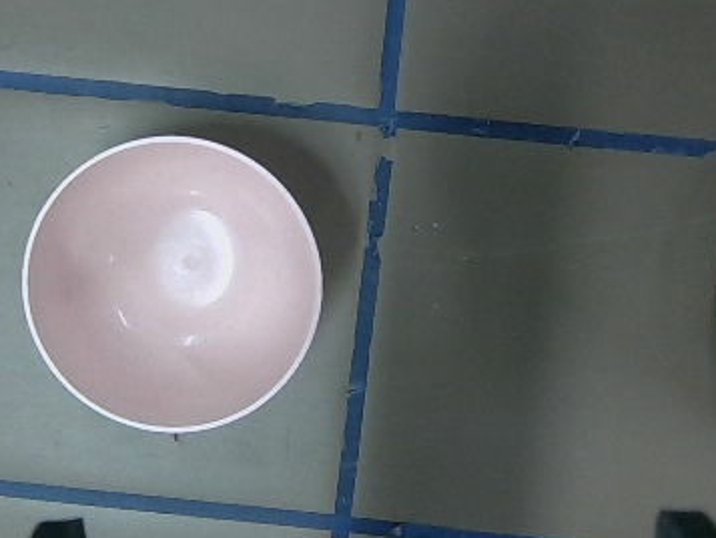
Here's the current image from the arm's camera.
Let me know whether the spot at pixel (600, 492) is farther from the camera than 11 inches. Write 1 for yes and 0 for no.
1
How far away from the viewer does the spot at pixel (600, 9) sit? [inches]
about 20.0 inches
How far does the spot at pixel (3, 376) lie from the point of view of this shot? [inches]
about 20.8 inches
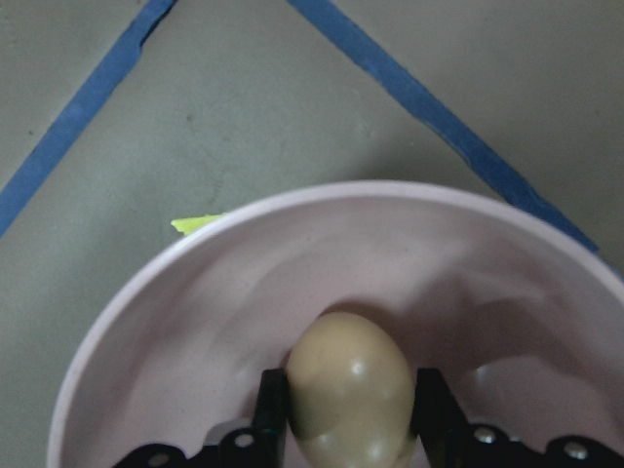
Let me know whether the spot at pixel (529, 201) is farther from the camera than 20 inches. Write 1 for yes and 0 for no.
0
How far away from the viewer does the spot at pixel (339, 124) sit? [inches]
about 6.3 inches
How far does the spot at pixel (601, 156) lie from the point of view of this shot? [inches]
about 6.3 inches
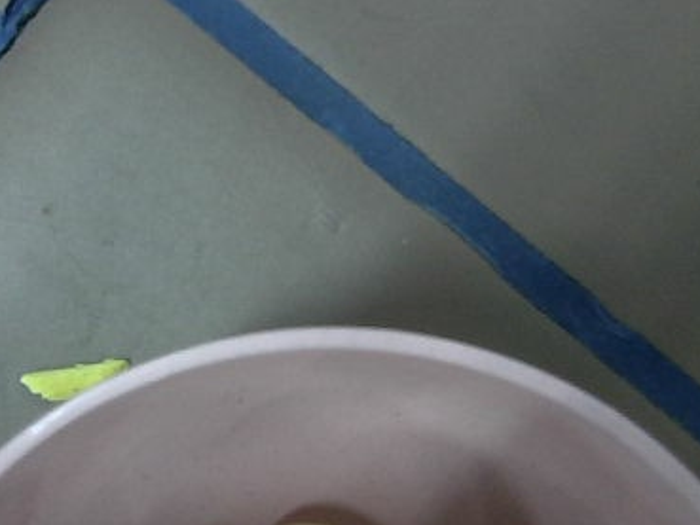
Let me know whether the spot at pixel (564, 457) is farther from the camera than 3.6 inches. Write 1 for yes and 0 for no.
1
How far away from the viewer does the spot at pixel (6, 345) sit? [inches]
about 7.6 inches
How far does the spot at pixel (35, 224) lie from the point of view of this shot? [inches]
about 7.6 inches
